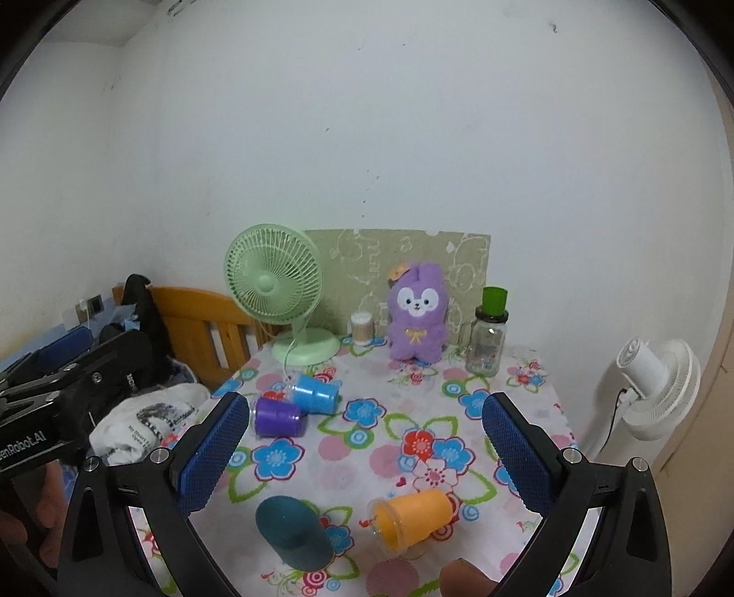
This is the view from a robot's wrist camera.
<question>From this photo, how wide is the blue cup at (317, 393), in millimeters?</question>
<answer>84 millimeters</answer>
<question>From this photo, how wide is the purple plush toy, in millimeters?</question>
<answer>136 millimeters</answer>
<question>Hey, which is nearer the camera, the flowered tablecloth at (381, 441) or the small jar?</question>
<answer>the flowered tablecloth</answer>
<question>which one closer to camera, the orange cup at (413, 517) or the purple plush toy?</question>
<answer>the orange cup</answer>
<question>Who's closer to the camera, the green desk fan or the teal cup at (294, 533)?</question>
<answer>the teal cup</answer>
<question>How long is it, the purple plush toy, in millimeters?</question>
<answer>224 millimeters</answer>
